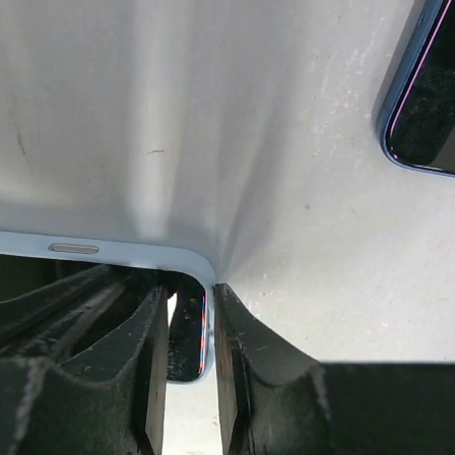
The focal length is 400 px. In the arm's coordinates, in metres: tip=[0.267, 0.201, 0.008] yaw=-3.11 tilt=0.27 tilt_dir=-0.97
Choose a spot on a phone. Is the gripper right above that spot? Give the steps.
Phone: at (446, 121)
Going straight down, the gripper lands at: (191, 291)
Error right in the picture ≈ 0.065 m
Error up in the picture ≈ 0.070 m
Picture right, in the arm's axes = (cos(yaw), sin(yaw)) = (cos(-3.11), sin(-3.11)) = (-1.000, -0.032)
Picture up, in the arm's axes = (-sin(yaw), cos(yaw)) = (0.032, -1.000)
Move = error right · picture right + error up · picture up = 0.065 · (-1.000, -0.032) + 0.070 · (0.032, -1.000) = (-0.063, -0.072) m
Target = tip + move = (0.267, 0.201) + (-0.063, -0.072) = (0.204, 0.129) m
Distance to move = √((-0.063)² + (-0.072)²) = 0.096 m
Lined up (within 0.02 m)? 0.096 ≥ 0.02, so no
